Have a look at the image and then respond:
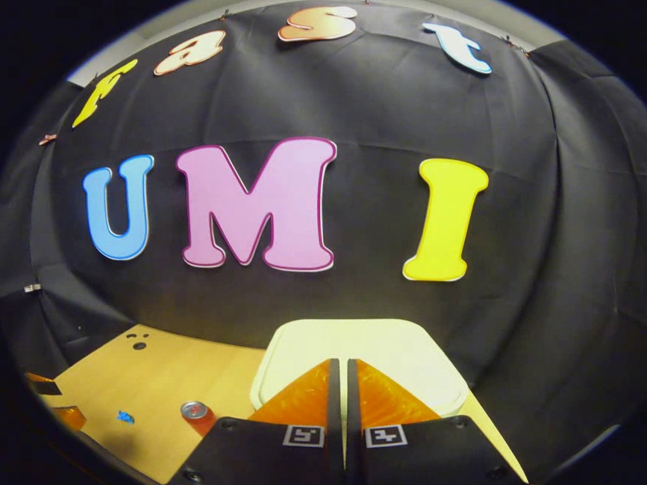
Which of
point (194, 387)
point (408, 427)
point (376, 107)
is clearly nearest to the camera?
point (408, 427)

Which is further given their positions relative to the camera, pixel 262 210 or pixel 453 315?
pixel 453 315

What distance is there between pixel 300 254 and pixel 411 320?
33.3 cm

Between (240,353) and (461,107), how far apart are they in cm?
95.9

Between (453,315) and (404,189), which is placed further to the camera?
(453,315)

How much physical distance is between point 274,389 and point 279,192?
386 millimetres

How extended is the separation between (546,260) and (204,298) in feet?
3.08

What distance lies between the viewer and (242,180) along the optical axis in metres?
0.45

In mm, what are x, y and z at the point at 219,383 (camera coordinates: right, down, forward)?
(-288, 410, 485)

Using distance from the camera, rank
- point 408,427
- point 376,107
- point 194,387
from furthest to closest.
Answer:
point 194,387, point 376,107, point 408,427

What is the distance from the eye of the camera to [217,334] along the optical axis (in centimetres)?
63.9

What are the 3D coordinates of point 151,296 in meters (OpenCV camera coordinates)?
(-0.539, 0.174, 0.581)

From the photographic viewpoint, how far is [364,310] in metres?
0.54

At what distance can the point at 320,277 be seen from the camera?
51.2 centimetres

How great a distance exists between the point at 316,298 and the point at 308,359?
30.4cm

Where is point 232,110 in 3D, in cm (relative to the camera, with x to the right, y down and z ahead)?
(-20.0, -32.4, 41.3)

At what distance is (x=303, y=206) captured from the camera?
1.522ft

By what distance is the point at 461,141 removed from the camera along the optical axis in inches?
15.86

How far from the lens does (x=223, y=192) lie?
45.8 centimetres

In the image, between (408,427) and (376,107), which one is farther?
(376,107)

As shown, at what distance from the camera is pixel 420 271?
0.49 metres

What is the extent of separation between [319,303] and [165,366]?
538 millimetres

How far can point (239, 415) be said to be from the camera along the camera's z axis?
1.225 feet
